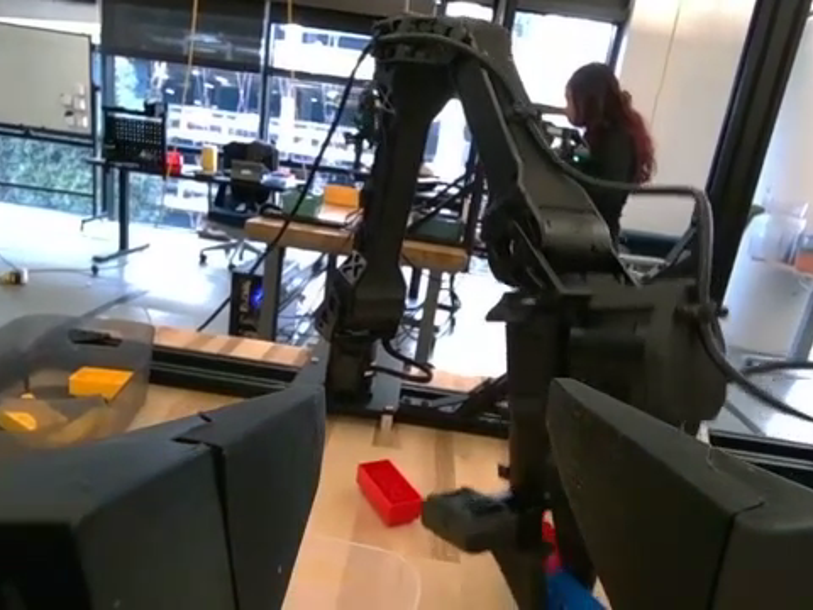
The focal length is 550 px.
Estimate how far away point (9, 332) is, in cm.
56.4
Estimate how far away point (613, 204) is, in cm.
39.5
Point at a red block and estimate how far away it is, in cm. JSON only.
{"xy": [392, 497], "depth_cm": 47.6}
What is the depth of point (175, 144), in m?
4.108
